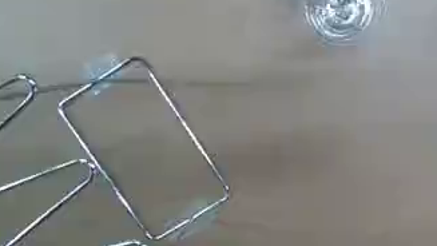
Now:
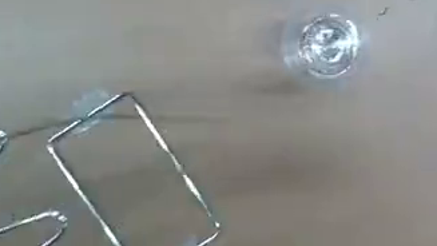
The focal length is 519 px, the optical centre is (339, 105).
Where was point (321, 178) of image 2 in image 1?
[329, 143]
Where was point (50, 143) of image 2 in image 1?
[61, 107]
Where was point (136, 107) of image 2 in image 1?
[148, 72]
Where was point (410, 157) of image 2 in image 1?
[416, 122]
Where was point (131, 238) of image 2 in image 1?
[143, 206]
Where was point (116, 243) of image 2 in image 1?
[130, 210]
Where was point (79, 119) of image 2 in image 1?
[90, 82]
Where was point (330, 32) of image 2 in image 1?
out of view
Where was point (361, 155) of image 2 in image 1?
[368, 121]
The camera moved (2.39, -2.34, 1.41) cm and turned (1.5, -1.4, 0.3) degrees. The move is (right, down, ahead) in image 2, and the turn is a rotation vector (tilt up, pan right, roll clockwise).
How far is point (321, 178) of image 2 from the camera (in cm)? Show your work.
Same point in image 1: (329, 143)
Lens distortion: small
With the camera's turn undone = (329, 143) rotated by (-1.5, 1.4, -0.3) degrees = (342, 157)
Parallax in x = 342 - 321 = 21 px
Pixels from centre = 342 - 339 = 3 px
Depth = (focal length * move right - pixels from centre * move ahead) / parallax = (519 * 2.39 - 3 * 1.41) / 21 = (1240.41 - 4.23) / 21 = 1236.18 / 21 = 58.9 cm
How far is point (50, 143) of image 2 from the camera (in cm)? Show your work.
Same point in image 1: (61, 107)
Lens distortion: small
With the camera's turn undone = (61, 107) rotated by (-1.5, 1.4, -0.3) degrees = (77, 122)
Parallax in x = 77 - 50 = 27 px
Pixels from centre = 77 - 339 = -262 px
Depth = (focal length * move right - pixels from centre * move ahead) / parallax = (519 * 2.39 - (-262) * 1.41) / 27 = (1240.41 - (-369.42)) / 27 = 1609.83 / 27 = 59.6 cm
